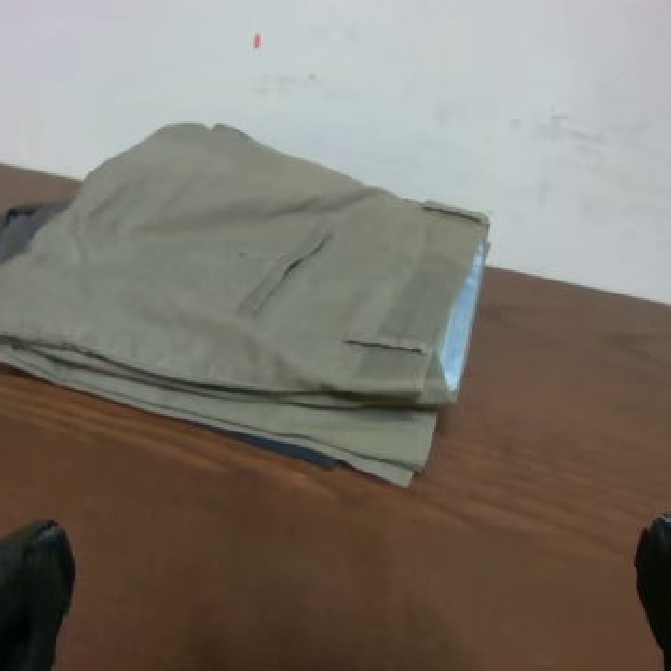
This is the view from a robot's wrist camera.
How deep is the khaki garment @ (243,280) relative to the fingertips, in the gripper's pointing direction? Round it. Use a full sentence.
The remaining forward travel before the fingers are even with the khaki garment @ (243,280) is 0.29 meters.
From the wrist camera view, is the khaki garment @ (243,280) on the gripper's left side? Return a boolean.
True
